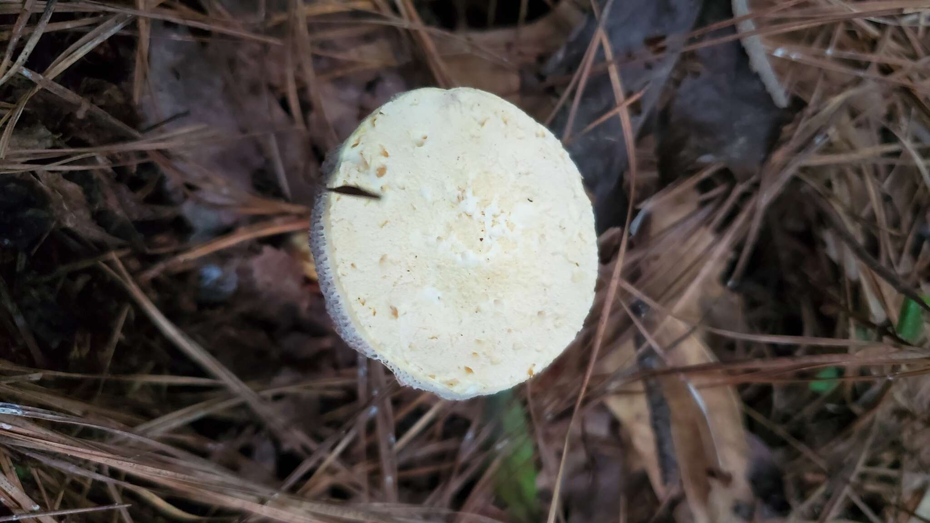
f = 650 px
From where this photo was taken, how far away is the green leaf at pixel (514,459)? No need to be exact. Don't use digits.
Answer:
One hundred forty-seven millimetres.
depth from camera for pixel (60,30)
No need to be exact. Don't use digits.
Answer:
One hundred twenty-two millimetres.
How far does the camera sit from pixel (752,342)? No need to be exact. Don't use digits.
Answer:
One hundred fifty-eight millimetres.
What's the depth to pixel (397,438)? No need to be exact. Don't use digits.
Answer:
One hundred forty-seven millimetres.
